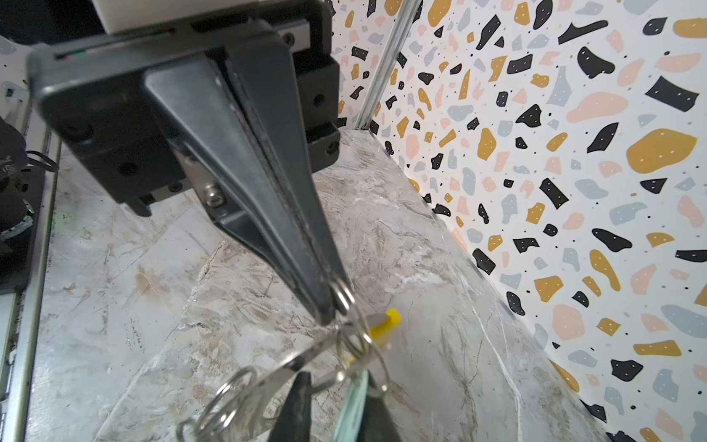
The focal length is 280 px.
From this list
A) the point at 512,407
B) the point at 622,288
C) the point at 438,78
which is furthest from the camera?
the point at 438,78

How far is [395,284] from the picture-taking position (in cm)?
52.8

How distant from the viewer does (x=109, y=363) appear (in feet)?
0.959

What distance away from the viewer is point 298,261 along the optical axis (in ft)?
0.239

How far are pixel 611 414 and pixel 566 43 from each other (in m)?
0.599

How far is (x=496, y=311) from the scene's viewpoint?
0.587m

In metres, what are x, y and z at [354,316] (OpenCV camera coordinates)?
(0.000, 0.024, 0.076)

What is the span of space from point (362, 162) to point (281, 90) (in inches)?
26.96

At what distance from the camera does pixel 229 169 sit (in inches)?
2.88

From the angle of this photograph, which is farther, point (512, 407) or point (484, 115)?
point (484, 115)

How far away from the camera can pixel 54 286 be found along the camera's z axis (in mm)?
316

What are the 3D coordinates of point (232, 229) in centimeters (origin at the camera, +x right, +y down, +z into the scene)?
(-4.9, 0.3, 11.1)

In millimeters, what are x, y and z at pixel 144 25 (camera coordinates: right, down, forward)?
(-70, -61, 89)

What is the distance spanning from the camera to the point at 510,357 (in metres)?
0.524

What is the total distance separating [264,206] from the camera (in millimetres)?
73

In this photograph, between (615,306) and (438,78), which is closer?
(615,306)

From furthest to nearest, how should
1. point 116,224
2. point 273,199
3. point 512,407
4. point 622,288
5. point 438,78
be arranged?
point 438,78 → point 622,288 → point 512,407 → point 116,224 → point 273,199

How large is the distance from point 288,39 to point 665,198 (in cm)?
58.3

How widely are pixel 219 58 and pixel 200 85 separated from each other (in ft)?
0.047

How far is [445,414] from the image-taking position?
40.9 centimetres

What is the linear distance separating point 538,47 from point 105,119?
67.7 cm

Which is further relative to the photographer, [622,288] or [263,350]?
[622,288]

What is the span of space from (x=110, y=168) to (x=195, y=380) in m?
0.311
